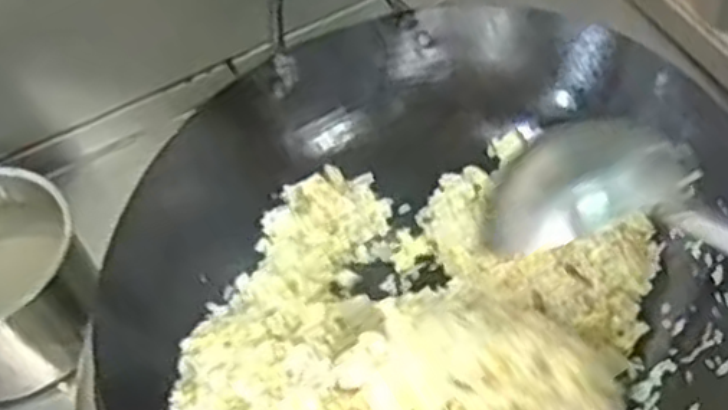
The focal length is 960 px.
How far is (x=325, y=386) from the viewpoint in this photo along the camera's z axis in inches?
24.24

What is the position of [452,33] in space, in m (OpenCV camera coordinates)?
(0.070, -0.130, 0.746)

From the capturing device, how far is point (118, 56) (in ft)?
3.33

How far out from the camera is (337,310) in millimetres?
691

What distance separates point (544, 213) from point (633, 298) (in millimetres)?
145

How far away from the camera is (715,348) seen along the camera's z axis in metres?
0.58

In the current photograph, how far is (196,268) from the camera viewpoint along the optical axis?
0.71 meters

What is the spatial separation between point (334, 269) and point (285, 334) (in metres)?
0.08

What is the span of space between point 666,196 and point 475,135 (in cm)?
23.6

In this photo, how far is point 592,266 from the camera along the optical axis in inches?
25.87

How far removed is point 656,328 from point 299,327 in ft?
0.81

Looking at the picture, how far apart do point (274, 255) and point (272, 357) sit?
0.10 metres

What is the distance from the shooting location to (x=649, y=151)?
55.4 cm

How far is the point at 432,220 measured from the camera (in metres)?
0.74

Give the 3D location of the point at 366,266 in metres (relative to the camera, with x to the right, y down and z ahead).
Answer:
(0.004, 0.048, 0.742)

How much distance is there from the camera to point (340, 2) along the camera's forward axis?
927 millimetres

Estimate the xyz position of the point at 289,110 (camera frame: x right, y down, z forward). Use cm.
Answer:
(-5.2, -7.0, 75.7)

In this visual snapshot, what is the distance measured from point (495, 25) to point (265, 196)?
215 mm
